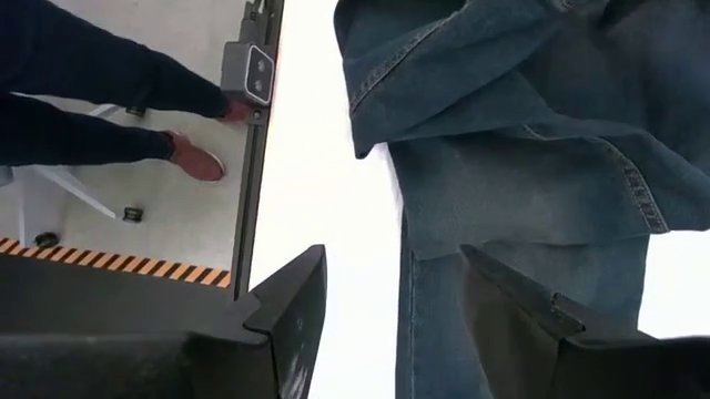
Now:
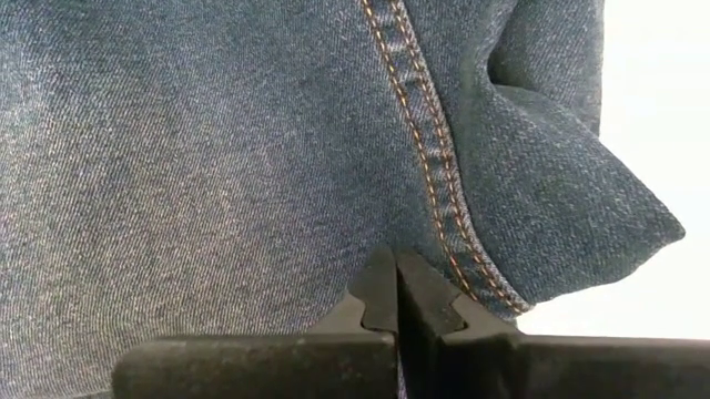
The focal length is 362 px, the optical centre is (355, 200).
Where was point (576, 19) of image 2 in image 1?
out of view
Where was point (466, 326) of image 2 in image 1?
on the gripper
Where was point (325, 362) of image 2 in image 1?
on the gripper
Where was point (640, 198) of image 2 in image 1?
out of view
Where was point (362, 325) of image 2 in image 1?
on the gripper
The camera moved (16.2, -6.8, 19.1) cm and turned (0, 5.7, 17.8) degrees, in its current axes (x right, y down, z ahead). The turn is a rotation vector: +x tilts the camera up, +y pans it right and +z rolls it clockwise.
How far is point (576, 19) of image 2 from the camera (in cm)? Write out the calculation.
Same point in image 1: out of view, so can't triangulate
Estimated depth ≈ 9.8 cm
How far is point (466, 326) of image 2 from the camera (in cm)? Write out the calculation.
Same point in image 1: it moves with the camera, so can't triangulate
Estimated depth ≈ 6.1 cm
